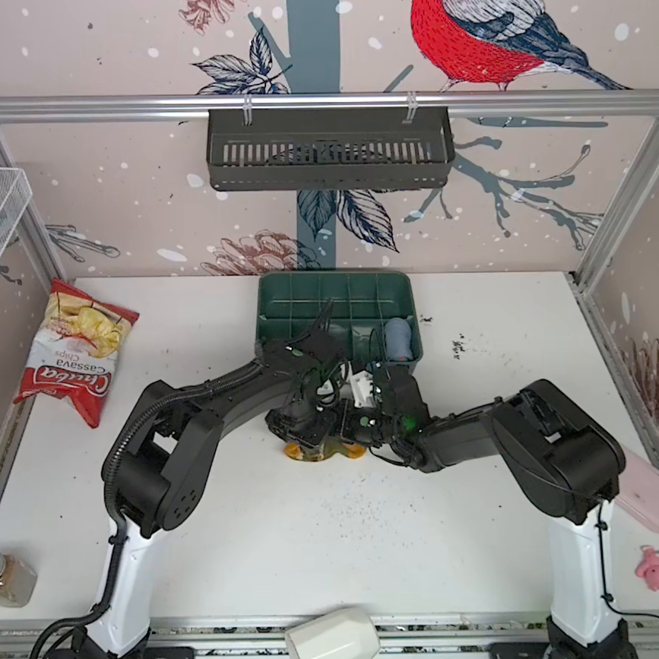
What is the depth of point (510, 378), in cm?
107.0
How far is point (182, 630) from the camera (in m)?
0.809
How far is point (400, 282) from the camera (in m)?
1.120
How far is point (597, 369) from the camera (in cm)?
108.2
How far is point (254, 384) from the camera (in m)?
0.646
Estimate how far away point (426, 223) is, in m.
1.167
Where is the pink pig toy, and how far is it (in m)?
(654, 567), 0.819 m
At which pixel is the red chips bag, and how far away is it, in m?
(80, 335), 1.052 m
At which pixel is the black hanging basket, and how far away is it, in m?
(247, 153), 0.947 m
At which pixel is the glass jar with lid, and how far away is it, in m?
(8, 581), 0.762 m
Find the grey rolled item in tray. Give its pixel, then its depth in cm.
(397, 334), 104.0 cm
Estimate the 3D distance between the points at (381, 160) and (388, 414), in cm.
50.3
